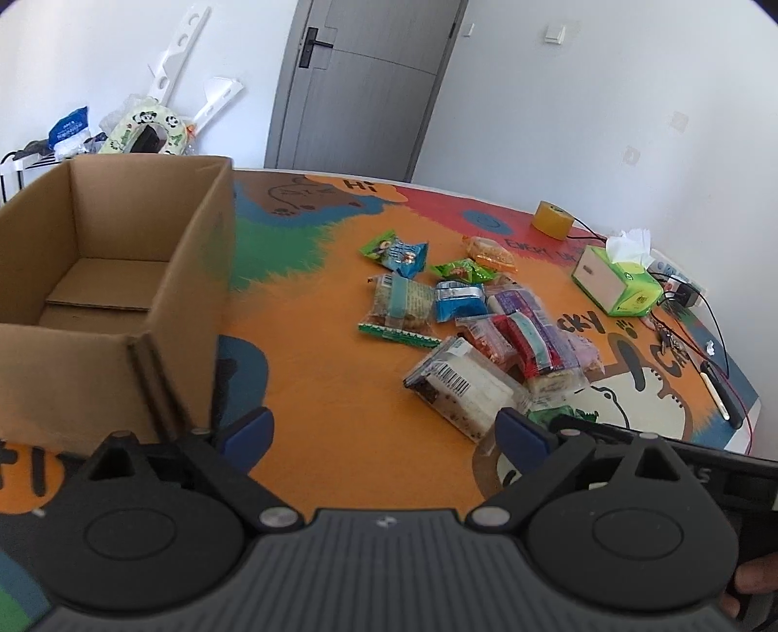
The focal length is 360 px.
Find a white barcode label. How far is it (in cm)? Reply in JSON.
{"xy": [452, 380], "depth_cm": 21.8}
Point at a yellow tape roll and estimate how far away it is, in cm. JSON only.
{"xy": [549, 220], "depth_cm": 62.4}
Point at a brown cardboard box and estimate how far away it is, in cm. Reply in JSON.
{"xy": [117, 249], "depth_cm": 24.1}
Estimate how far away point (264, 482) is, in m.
0.167
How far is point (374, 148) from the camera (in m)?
1.883
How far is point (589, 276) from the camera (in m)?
0.456
